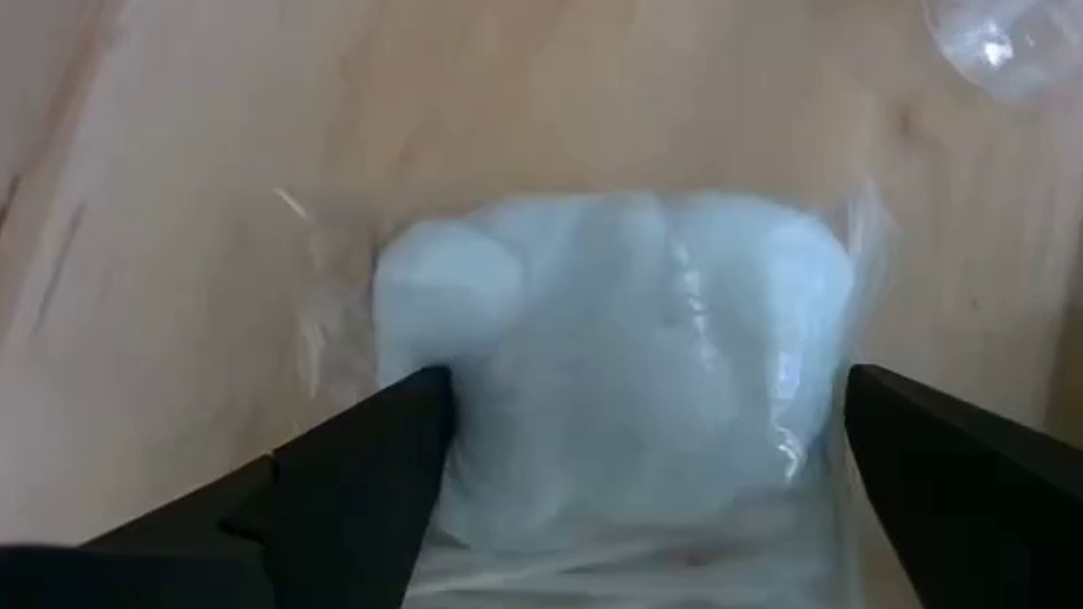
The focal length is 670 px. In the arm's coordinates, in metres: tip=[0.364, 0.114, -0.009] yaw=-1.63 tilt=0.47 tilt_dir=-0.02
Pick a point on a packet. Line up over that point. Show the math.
Packet: at (613, 369)
Going straight down, the gripper lands at: (663, 405)
Offset right in the picture ≈ -0.008 m
Offset up in the picture ≈ 0.007 m
Picture right, in the arm's axes = (cos(yaw), sin(yaw)) = (cos(-1.63), sin(-1.63)) = (-0.059, -0.998)
Picture up, in the arm's axes = (-sin(yaw), cos(yaw)) = (0.998, -0.059)
Move = offset right * picture right + offset up * picture up = -0.008 * (-0.059, -0.998) + 0.007 * (0.998, -0.059) = (0.007, 0.008) m
Target = tip + move = (0.364, 0.114) + (0.007, 0.008) = (0.371, 0.122) m
Distance to move = sqrt(0.007^2 + 0.008^2) = 0.011 m
Lined up already (within 0.02 m)? 0.011 < 0.02, so yes
